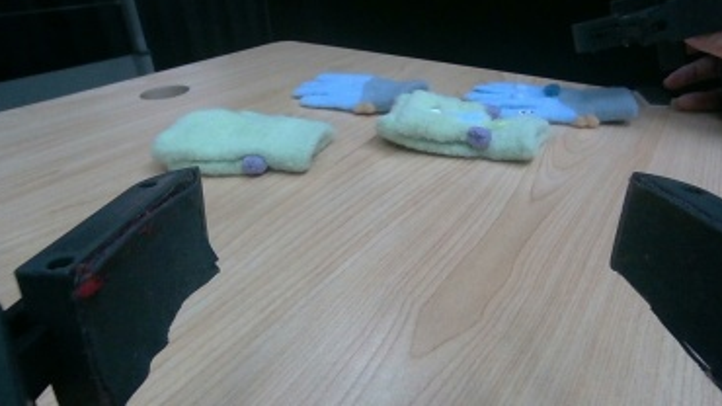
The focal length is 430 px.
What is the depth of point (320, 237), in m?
0.221
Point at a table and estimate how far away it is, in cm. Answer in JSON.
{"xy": [426, 260], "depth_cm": 20.2}
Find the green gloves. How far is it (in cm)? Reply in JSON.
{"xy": [240, 143], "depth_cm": 28.2}
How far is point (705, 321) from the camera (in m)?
0.070
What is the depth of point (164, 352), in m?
0.159
